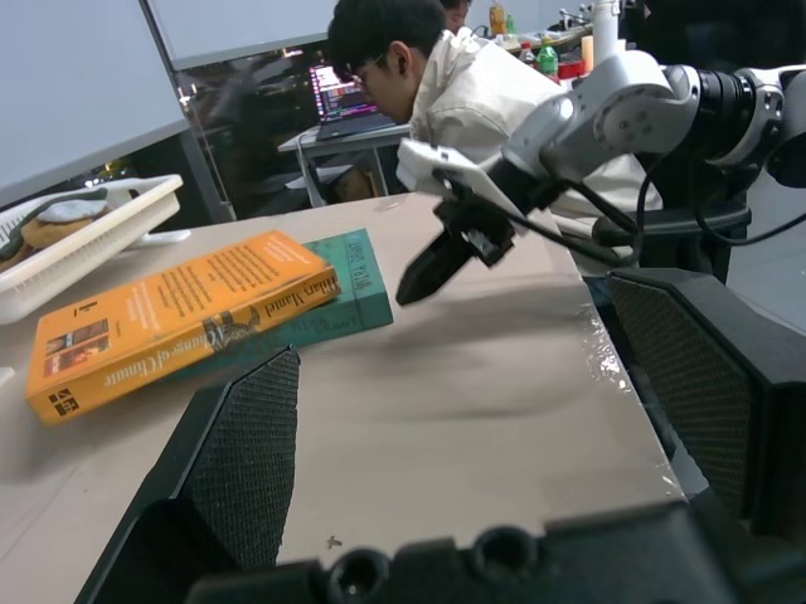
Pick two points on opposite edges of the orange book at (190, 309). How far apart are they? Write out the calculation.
Physical size ≈ 21.6 cm
Opposite edges: (28, 379), (316, 256)
Size in pixels = √((316 - 28)² + (379 - 256)²) = 313 px
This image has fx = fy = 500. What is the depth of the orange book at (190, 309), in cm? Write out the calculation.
Distance = focal length · physical size / size in pixels = 500 · 21.6 / 313 = 34.5 cm
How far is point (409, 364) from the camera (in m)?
0.349
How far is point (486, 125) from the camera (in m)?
0.801
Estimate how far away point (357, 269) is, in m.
0.427
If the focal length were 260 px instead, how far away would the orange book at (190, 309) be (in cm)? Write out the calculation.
Distance = focal length · physical size / size in pixels = 260 · 21.6 / 313 = 17.9 cm
